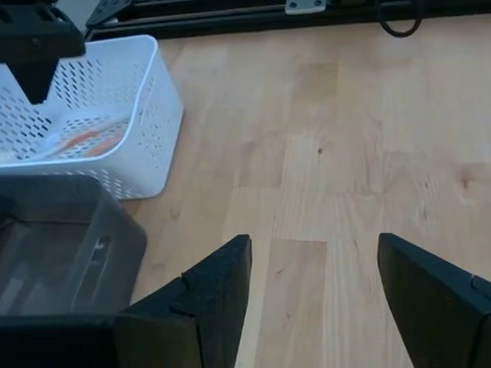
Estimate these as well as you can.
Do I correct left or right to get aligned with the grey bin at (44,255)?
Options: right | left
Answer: left
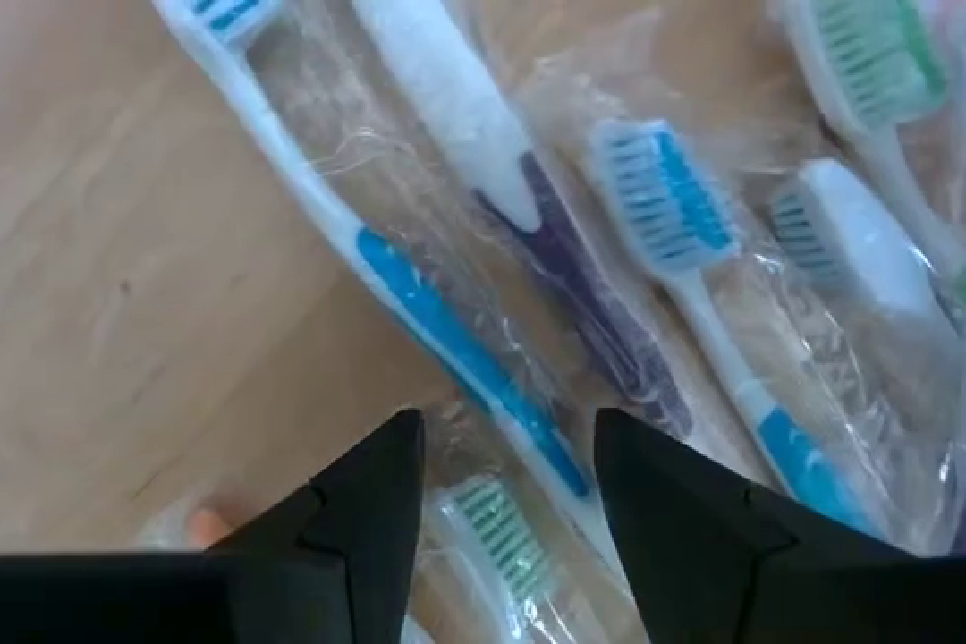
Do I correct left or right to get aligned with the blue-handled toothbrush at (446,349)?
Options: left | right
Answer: left
